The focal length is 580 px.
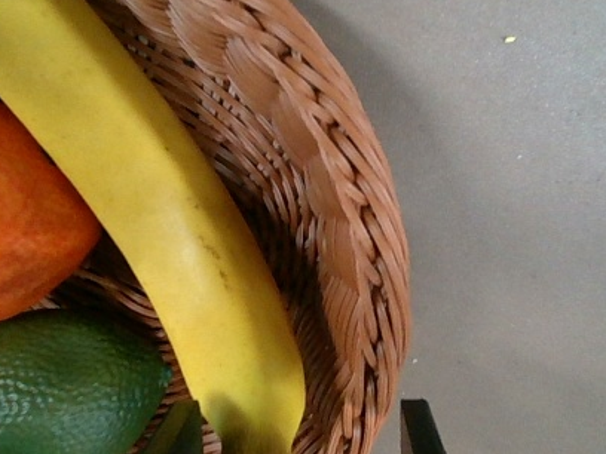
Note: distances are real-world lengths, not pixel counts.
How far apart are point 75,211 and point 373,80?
0.363 feet

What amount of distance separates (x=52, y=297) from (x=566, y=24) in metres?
0.22

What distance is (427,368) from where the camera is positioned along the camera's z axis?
9.56 inches

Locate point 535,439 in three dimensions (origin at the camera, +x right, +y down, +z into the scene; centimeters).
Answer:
(10.2, 9.4, 24.7)

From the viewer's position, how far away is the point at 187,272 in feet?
0.53

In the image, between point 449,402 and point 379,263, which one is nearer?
point 379,263

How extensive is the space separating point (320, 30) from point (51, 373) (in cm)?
14.9

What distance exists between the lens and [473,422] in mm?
249

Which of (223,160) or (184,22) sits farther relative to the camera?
(223,160)

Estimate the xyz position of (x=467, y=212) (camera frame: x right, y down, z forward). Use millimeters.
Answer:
(63, -5, 217)

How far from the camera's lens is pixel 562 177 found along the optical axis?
207 millimetres

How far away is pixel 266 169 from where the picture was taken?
0.678 ft

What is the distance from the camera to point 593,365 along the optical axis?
9.08 inches

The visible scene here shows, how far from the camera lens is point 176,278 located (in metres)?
0.16

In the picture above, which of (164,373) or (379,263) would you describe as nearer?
(379,263)

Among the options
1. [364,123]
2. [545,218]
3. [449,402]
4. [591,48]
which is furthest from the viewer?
[449,402]

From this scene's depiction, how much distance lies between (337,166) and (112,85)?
0.07 metres

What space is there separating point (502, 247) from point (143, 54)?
0.493 feet

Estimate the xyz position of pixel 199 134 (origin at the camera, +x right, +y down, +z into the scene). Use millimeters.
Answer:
(-36, -33, 206)

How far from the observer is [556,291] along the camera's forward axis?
0.22 m

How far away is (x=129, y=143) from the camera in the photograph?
16.3 centimetres

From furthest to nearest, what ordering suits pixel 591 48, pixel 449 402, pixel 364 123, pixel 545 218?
pixel 449 402 → pixel 545 218 → pixel 591 48 → pixel 364 123

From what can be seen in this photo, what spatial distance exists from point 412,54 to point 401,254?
0.274 feet
